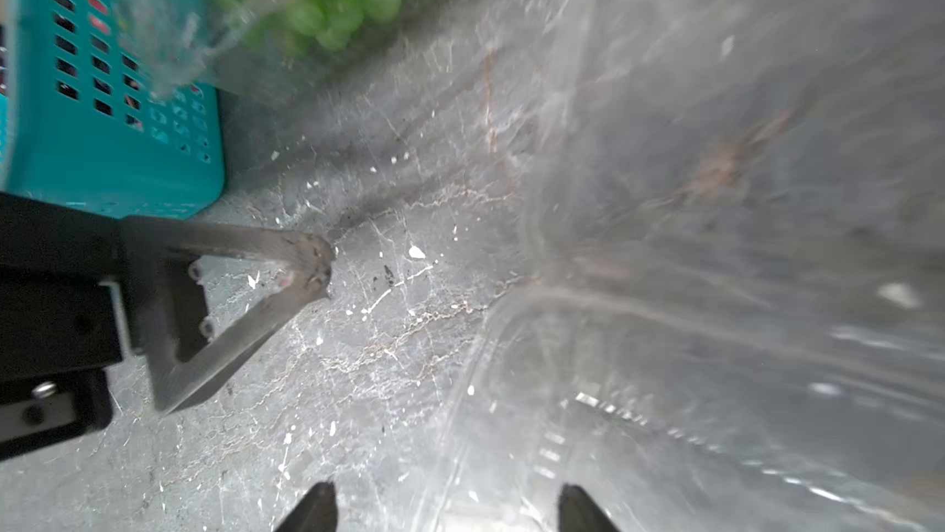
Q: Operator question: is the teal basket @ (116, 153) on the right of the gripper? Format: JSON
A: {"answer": false}
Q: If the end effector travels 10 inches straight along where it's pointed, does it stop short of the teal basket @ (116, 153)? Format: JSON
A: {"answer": false}
